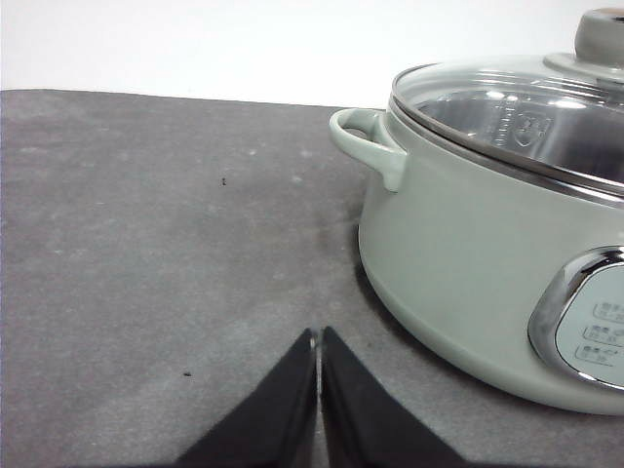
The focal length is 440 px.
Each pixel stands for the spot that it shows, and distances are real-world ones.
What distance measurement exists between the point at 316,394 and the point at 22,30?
735 millimetres

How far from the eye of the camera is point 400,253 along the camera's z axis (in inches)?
10.19

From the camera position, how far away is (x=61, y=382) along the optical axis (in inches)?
9.58

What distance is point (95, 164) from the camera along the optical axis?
1.541 feet

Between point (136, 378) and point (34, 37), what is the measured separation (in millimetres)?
602

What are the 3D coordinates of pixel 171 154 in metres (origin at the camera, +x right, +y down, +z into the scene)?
(-0.176, -0.091, 0.510)

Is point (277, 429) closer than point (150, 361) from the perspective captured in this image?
Yes

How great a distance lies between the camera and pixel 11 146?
48.7cm

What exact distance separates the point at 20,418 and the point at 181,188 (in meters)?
0.259

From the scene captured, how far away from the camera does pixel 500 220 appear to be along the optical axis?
0.662 ft

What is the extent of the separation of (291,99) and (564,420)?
60.2 centimetres

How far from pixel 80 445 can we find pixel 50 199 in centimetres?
26.4

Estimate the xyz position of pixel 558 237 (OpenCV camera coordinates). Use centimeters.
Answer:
(9.9, 0.2, 18.9)

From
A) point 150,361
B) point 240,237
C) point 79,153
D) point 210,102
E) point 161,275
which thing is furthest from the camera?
point 210,102

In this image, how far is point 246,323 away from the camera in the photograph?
29.4 centimetres

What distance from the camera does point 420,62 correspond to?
2.350 ft

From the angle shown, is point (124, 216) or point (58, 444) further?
point (124, 216)

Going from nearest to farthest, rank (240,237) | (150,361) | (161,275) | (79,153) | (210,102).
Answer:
(150,361) < (161,275) < (240,237) < (79,153) < (210,102)

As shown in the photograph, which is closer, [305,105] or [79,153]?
[79,153]

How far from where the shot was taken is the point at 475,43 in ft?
2.332

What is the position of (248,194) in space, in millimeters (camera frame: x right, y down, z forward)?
(-77, -39, 445)

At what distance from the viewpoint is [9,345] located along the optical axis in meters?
0.260

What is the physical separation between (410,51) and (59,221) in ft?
1.844
